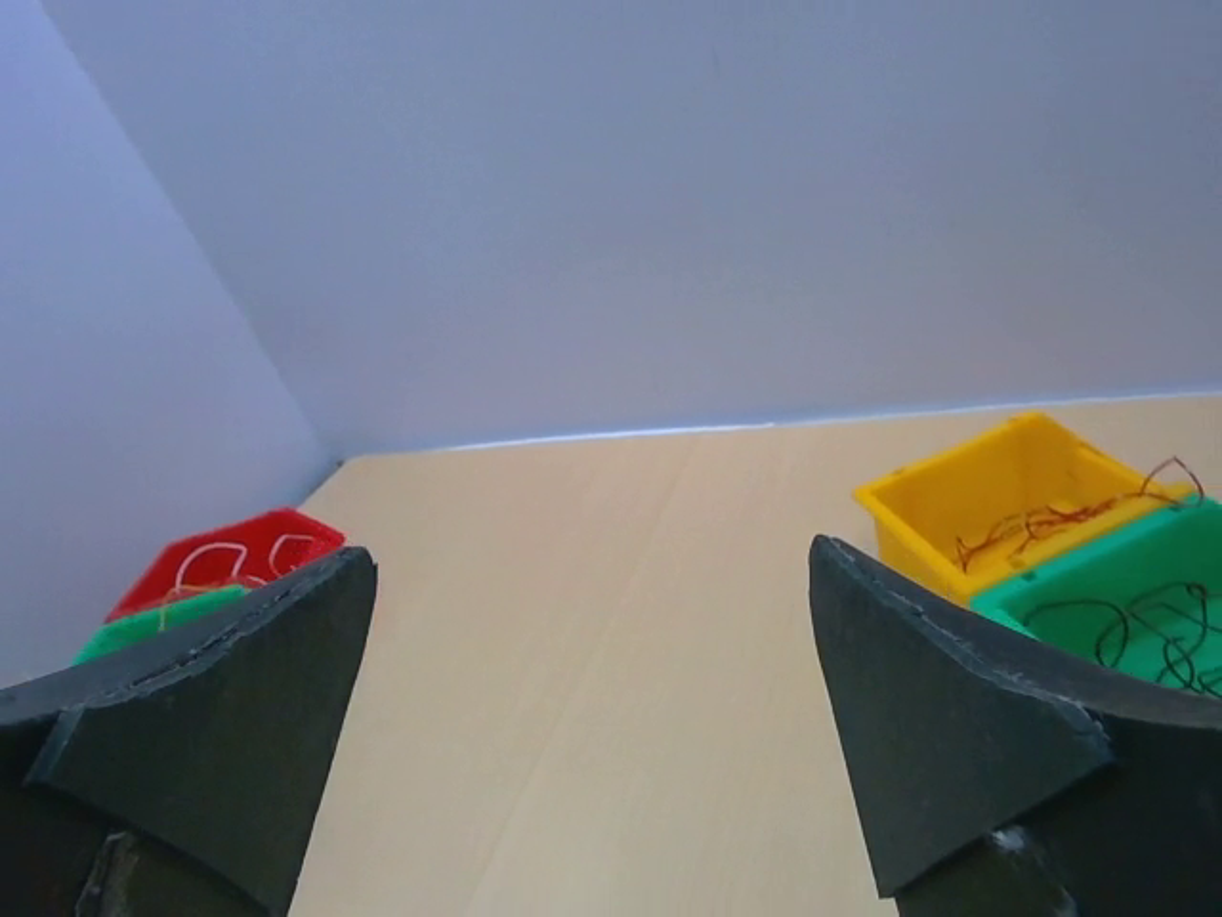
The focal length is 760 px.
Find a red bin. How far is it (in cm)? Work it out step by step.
Location: (252, 553)
Edge pixels: (127, 592), (331, 528)
Size in pixels = √((331 − 127)² + (592 − 528)²) = 214 px
Real size ≈ 19.2 cm
Depth = focal length × real size ÷ size in pixels = 760 × 19.2 ÷ 214 = 68.2 cm
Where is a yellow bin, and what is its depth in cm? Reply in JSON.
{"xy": [951, 514], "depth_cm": 49.5}
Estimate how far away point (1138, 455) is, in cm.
54.6
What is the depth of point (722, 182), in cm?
63.6
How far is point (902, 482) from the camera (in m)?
0.478
